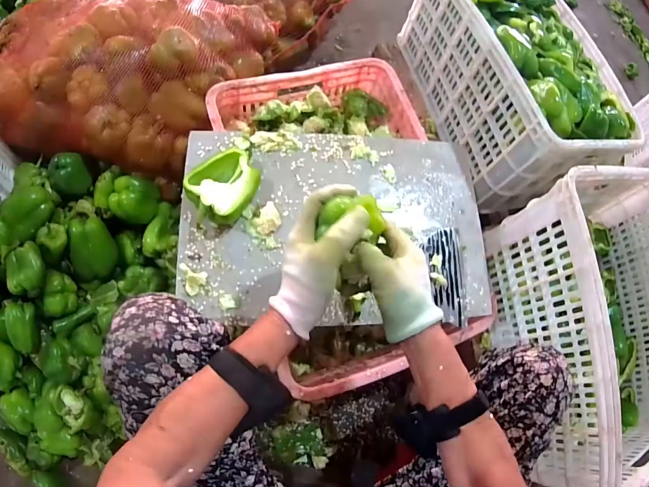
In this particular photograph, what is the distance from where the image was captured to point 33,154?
0.658 m

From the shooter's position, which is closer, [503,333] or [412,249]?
[412,249]

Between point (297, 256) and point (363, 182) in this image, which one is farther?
point (363, 182)

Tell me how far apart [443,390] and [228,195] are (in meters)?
0.352

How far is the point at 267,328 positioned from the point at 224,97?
0.446 metres

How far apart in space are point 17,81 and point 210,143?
444 mm

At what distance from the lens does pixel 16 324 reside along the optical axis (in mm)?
507

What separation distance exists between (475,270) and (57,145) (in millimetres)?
815

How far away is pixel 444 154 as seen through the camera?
626 mm

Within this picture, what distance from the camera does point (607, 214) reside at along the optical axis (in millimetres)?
676

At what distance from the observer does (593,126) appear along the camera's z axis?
528 millimetres

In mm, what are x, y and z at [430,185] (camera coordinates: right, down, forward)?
(170, -92, 601)

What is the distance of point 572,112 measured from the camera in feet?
1.715

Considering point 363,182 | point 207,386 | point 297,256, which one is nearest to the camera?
point 207,386

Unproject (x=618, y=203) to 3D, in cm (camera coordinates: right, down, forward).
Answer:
(62.5, -7.5, 64.6)

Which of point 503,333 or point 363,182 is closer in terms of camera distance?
point 363,182

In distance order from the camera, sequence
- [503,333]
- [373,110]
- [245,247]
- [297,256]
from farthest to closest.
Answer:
[373,110], [503,333], [245,247], [297,256]

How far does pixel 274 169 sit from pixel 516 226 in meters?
0.399

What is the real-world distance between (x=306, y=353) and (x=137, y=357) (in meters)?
0.384

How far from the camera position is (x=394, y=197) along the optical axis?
0.588 m

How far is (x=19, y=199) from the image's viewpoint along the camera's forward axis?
0.556 metres

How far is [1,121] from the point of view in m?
0.575

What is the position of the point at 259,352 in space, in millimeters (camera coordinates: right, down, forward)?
(-56, 97, 331)
